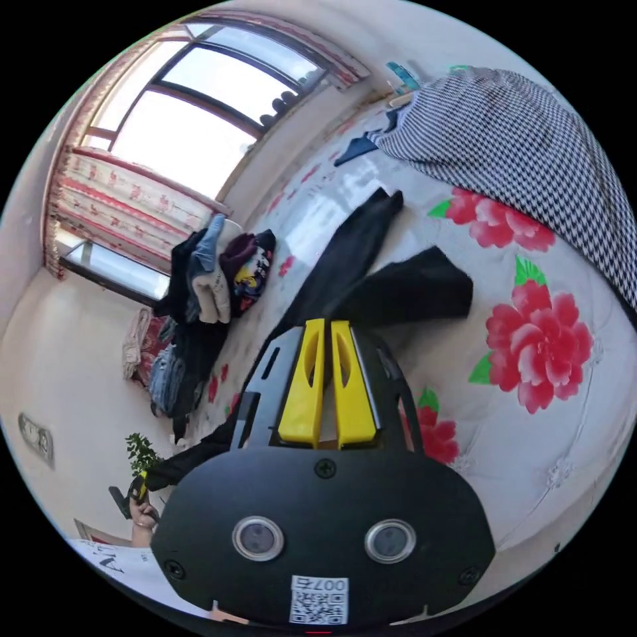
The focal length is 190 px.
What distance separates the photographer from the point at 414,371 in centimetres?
18.5

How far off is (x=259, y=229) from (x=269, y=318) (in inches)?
32.64

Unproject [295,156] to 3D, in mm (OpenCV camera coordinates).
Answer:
(-169, -1292, 1102)

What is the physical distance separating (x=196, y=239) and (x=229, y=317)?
0.311m

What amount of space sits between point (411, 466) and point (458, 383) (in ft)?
0.500

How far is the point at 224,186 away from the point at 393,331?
1.683 metres

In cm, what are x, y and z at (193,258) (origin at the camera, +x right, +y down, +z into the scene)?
(-33.3, -17.5, 42.0)

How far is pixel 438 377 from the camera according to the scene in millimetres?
164

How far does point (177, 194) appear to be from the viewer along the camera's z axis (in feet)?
3.309

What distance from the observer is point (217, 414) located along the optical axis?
573mm

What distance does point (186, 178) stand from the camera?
1.045 m

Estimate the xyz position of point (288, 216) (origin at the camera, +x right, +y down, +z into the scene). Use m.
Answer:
(-0.124, -0.456, 0.718)

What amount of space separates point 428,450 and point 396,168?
517mm

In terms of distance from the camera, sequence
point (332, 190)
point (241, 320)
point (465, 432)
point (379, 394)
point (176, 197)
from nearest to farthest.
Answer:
1. point (379, 394)
2. point (465, 432)
3. point (332, 190)
4. point (241, 320)
5. point (176, 197)

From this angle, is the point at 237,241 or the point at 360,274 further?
the point at 237,241

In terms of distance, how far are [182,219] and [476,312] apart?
1.856m

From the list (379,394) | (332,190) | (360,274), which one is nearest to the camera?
(379,394)

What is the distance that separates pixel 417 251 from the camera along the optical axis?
22.9 centimetres

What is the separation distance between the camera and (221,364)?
689 millimetres

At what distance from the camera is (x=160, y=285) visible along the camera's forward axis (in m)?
1.450

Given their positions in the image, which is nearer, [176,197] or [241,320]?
[241,320]

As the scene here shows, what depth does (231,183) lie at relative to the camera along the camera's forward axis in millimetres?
1121
